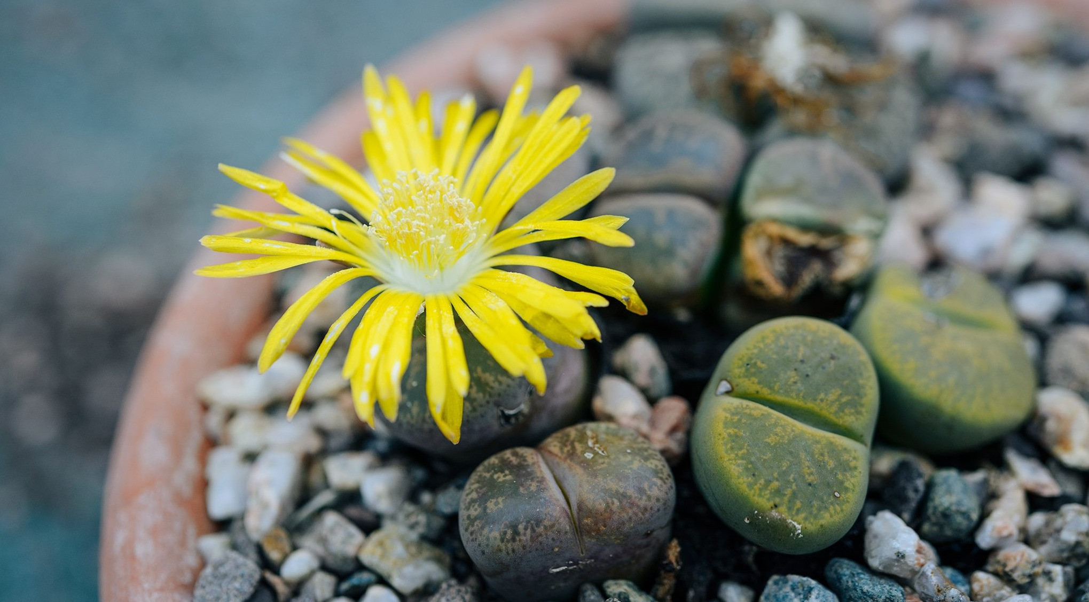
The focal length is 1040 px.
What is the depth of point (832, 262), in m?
0.100
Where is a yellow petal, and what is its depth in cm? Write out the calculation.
Position in the image: (584, 278)
Opposite edges: (491, 258), (646, 306)
Span in pixels = √((646 - 491)² + (306 - 258)²) = 162 px
Real span ≈ 1.3 cm
Distance from the camera = focal length × real span / span in pixels = 1040 × 1.3 / 162 = 8.3 cm
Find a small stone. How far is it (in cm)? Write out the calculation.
Position in the image: (253, 383)
Opposite edges: (200, 395), (305, 371)
Span in pixels = √((305 - 200)² + (395 - 371)²) = 108 px
Real span ≈ 1.1 cm
Distance from the camera = focal length × real span / span in pixels = 1040 × 1.1 / 108 = 10.6 cm
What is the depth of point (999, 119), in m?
0.131
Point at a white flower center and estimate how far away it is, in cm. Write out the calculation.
Position in the image: (427, 233)
Opposite edges: (401, 172), (452, 292)
Span in pixels = √((452 - 401)² + (292 - 172)²) = 130 px
Real span ≈ 1.1 cm
Distance from the camera = focal length × real span / span in pixels = 1040 × 1.1 / 130 = 8.8 cm
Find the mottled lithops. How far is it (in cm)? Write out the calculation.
Position in the image: (788, 435)
Opposite edges: (774, 550), (800, 317)
Span in pixels = √((800 - 774)² + (550 - 317)²) = 234 px
Real span ≈ 1.9 cm
Distance from the camera = focal length × real span / span in pixels = 1040 × 1.9 / 234 = 8.4 cm
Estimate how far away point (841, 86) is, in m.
0.119
